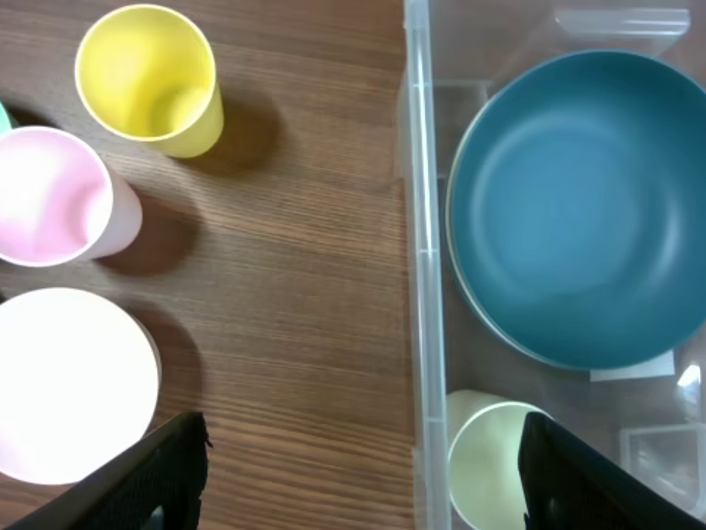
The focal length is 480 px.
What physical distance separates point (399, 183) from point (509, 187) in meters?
0.081

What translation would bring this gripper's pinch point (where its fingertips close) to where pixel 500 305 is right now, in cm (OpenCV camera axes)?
(10.5, -0.5, 24.6)

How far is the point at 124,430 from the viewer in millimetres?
330

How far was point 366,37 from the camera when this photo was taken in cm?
36.8

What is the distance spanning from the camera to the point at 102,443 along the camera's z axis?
32.8 centimetres

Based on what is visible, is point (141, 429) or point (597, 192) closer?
point (141, 429)

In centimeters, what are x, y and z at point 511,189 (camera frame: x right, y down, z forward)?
(11.6, -5.5, 34.5)

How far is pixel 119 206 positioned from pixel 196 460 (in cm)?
23.3

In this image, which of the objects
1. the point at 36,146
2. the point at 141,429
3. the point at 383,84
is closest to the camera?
the point at 36,146

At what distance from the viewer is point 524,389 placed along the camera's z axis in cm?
36.5

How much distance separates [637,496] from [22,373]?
0.381m

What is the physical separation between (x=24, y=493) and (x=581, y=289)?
0.422 m

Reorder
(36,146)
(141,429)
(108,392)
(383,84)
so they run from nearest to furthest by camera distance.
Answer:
(36,146) → (141,429) → (108,392) → (383,84)

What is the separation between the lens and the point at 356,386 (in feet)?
1.167

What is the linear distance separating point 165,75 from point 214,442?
0.262 meters

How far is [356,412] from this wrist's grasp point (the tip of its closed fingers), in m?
0.270

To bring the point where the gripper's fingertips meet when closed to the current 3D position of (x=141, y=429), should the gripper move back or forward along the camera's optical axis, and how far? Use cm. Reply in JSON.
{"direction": "forward", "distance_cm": 21.4}

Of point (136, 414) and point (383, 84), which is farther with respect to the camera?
point (383, 84)

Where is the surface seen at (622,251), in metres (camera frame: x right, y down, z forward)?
(0.199, -0.010, 0.344)

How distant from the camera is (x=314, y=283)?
35.7cm

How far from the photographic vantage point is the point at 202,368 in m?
0.348

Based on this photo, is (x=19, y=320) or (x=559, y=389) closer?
(x=19, y=320)

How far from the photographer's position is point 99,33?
0.891ft

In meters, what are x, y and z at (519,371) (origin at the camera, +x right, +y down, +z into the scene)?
(0.130, 0.083, 0.365)

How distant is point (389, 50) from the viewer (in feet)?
1.209

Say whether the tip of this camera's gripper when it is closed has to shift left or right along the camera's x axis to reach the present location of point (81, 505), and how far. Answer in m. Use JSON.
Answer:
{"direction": "left", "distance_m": 0.036}

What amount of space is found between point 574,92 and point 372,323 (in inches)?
8.50
